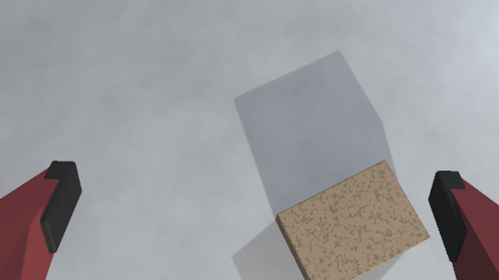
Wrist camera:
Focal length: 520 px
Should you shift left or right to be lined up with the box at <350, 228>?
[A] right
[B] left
A
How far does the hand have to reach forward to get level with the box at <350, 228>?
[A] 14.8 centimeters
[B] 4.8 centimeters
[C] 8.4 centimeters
A
